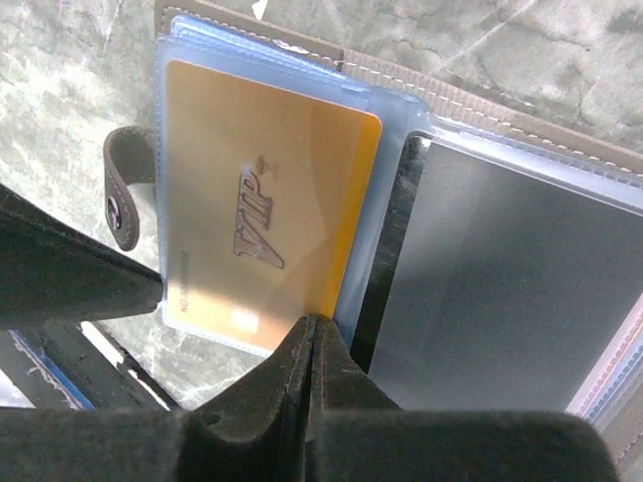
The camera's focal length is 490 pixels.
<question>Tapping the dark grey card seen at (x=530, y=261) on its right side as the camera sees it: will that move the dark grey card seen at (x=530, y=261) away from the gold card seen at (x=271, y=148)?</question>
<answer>no</answer>
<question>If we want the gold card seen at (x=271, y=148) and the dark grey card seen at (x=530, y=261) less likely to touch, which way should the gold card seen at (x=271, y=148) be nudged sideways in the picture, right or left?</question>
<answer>left</answer>
